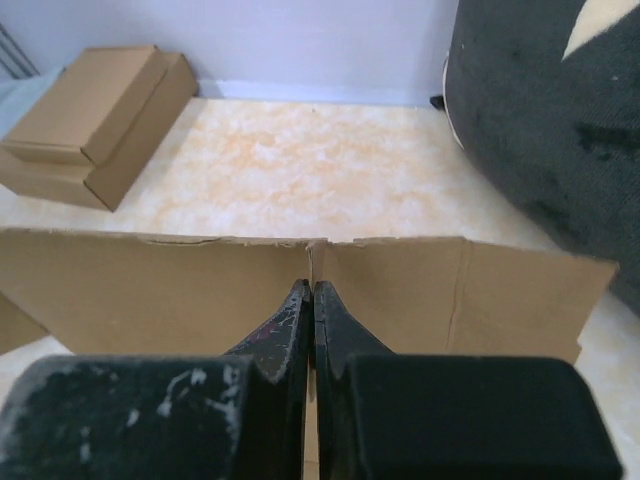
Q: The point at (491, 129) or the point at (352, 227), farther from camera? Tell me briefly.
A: It would be the point at (352, 227).
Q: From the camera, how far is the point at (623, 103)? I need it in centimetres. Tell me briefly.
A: I'd say 22.8 centimetres.
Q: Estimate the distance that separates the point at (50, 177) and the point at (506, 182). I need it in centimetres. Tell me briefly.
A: It's about 52.3 centimetres.
